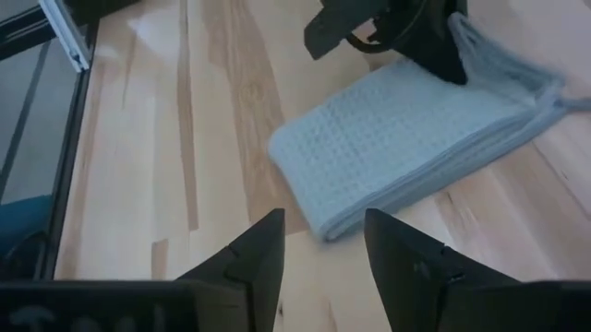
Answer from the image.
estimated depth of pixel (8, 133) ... 38.0 centimeters.
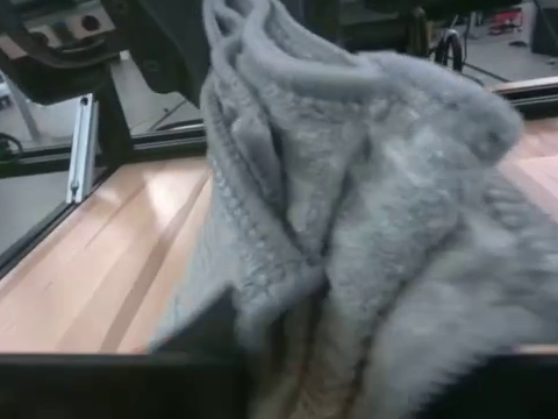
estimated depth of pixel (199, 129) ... 53.7 centimeters.
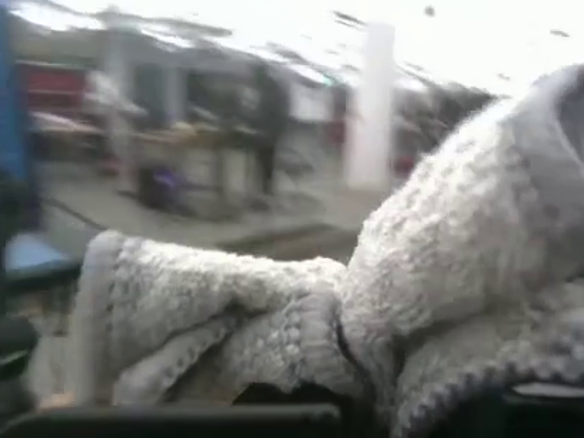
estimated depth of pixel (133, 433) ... 3.5 centimeters.
